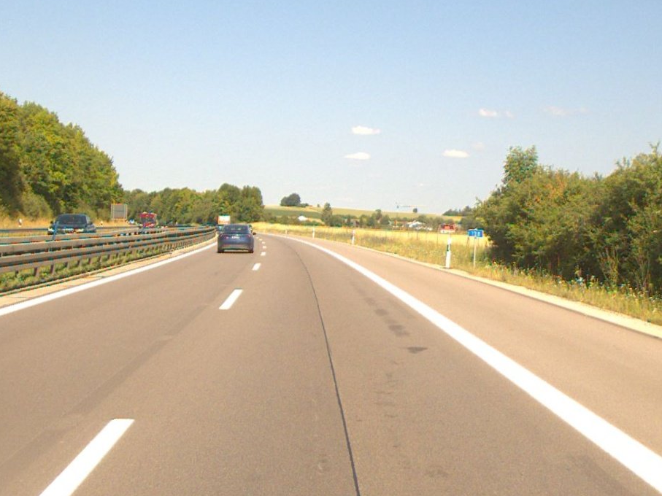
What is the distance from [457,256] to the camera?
1901 inches

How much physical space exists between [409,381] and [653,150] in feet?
69.5

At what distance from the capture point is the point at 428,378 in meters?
11.7

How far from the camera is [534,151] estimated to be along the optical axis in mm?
46723

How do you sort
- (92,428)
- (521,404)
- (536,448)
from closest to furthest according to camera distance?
1. (536,448)
2. (92,428)
3. (521,404)

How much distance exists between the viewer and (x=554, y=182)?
40575 mm

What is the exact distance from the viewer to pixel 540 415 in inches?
378

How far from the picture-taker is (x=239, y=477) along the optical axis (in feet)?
23.5

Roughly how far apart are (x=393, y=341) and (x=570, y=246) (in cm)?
1849

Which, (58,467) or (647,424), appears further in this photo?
(647,424)

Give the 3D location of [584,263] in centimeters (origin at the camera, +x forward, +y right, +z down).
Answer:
(3367, 727, 42)

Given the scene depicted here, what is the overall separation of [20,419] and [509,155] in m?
39.2

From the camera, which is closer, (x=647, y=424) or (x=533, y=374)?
(x=647, y=424)

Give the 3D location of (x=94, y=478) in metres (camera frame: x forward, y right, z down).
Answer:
(7.06, -1.41, 1.31)

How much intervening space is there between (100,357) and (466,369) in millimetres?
4180

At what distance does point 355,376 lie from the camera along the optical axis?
470 inches

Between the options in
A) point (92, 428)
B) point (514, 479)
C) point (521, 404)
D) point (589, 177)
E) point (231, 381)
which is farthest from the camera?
point (589, 177)

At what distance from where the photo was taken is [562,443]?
27.5ft

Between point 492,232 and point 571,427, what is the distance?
40033 mm

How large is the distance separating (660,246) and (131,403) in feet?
65.2

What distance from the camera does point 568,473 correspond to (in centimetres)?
736

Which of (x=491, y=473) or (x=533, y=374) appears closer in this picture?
(x=491, y=473)

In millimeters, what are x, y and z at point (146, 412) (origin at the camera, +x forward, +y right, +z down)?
(9601, -1498, 1271)
